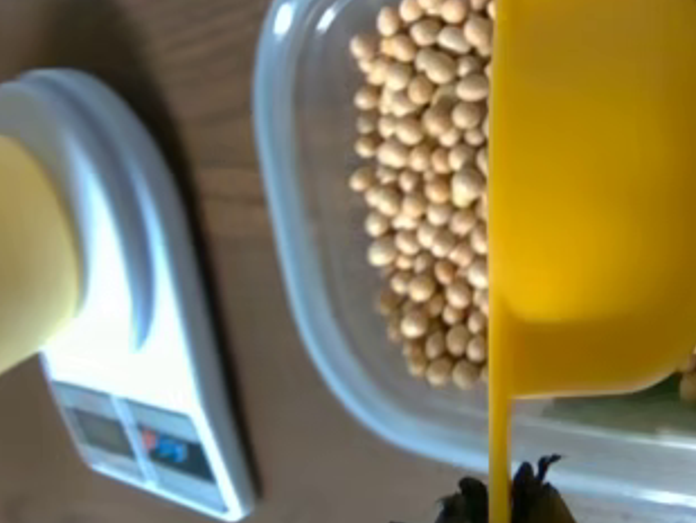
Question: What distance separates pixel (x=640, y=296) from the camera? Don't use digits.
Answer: ten centimetres

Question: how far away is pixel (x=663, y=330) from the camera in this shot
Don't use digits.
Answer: ten centimetres

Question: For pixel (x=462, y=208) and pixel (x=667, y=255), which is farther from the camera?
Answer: pixel (x=462, y=208)

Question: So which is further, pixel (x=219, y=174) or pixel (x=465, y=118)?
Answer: pixel (x=219, y=174)

